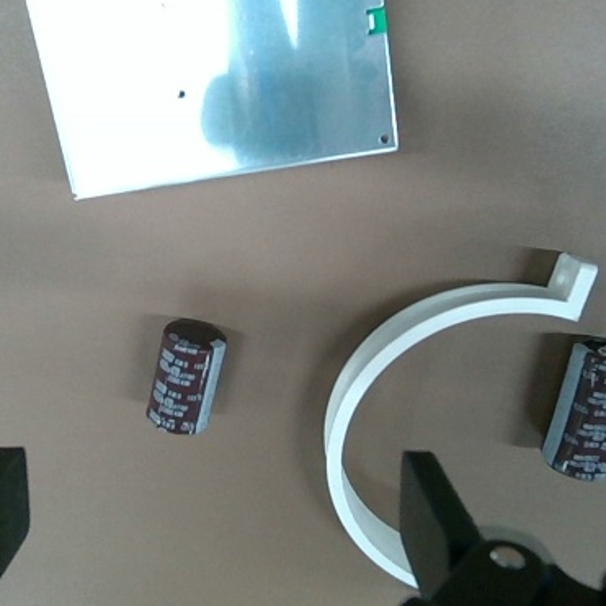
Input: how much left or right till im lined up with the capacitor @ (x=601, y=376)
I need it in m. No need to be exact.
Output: right 0.16
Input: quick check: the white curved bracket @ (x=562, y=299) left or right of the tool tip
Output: right
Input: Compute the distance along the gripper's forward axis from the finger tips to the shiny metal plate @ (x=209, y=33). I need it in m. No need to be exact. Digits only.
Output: 0.08
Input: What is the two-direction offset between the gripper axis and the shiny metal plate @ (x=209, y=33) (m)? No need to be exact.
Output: left 0.01 and up 0.13
